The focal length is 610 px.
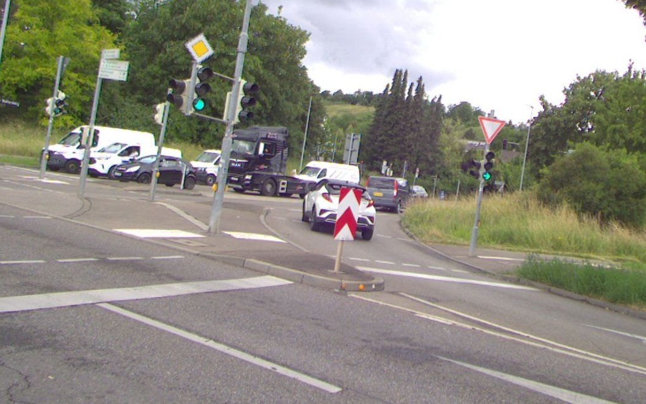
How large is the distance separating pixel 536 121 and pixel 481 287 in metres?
35.9

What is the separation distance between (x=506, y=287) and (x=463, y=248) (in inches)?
291

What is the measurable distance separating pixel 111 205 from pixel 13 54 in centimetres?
4033

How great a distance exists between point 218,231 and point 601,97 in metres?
38.9

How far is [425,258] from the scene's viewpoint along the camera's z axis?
52.1 ft

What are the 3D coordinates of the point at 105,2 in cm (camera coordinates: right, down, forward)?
(-2222, -1992, 6514)

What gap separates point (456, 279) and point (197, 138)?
159 ft

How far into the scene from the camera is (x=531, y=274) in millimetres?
13644

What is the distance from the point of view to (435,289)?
9.94 m

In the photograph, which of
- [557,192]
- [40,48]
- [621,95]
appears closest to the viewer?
[557,192]

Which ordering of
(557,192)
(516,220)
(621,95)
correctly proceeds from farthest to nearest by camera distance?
(621,95) → (557,192) → (516,220)

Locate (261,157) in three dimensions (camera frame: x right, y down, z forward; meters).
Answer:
(-3.22, -2.34, 33.31)

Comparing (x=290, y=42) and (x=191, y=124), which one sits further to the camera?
(x=290, y=42)

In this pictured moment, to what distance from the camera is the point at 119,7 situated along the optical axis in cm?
6607

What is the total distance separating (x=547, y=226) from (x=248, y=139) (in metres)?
17.1

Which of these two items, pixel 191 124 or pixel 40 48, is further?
pixel 191 124

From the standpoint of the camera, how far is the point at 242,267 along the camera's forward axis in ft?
30.5

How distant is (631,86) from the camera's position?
33.6m

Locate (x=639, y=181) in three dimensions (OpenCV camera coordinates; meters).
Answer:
(13.62, -0.82, 25.06)

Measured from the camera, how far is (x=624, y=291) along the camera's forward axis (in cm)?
1128

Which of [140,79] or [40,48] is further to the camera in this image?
[140,79]

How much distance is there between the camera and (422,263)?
1442 cm

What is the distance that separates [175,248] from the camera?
10.3 m
